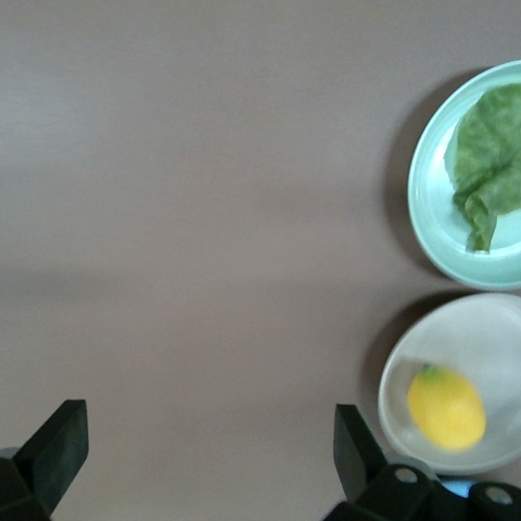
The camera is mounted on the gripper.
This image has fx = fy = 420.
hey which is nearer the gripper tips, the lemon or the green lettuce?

the lemon

